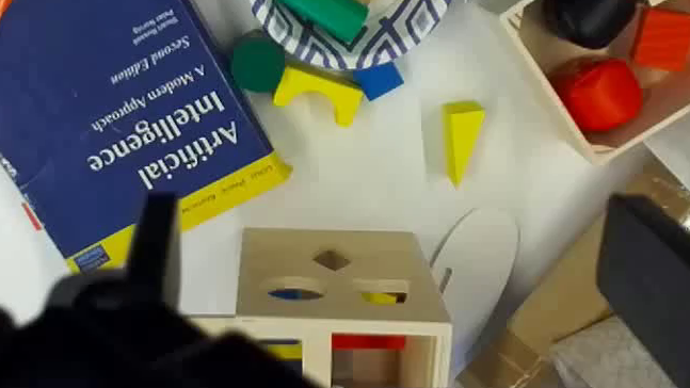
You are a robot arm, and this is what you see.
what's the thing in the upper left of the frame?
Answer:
It's a blue and yellow textbook, seen upside down.
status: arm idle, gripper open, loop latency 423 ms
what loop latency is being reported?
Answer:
The reported loop latency is 423 ms.
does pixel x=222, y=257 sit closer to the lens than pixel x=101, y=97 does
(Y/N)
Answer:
N
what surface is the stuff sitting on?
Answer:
Most of it is on a white tabletop-like surface.
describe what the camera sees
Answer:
A wooden shape sorter, some colored blocks, a patterned dish, a wooden tray and a textbook are laid out on a white surface, with dark gripper parts at the edges.
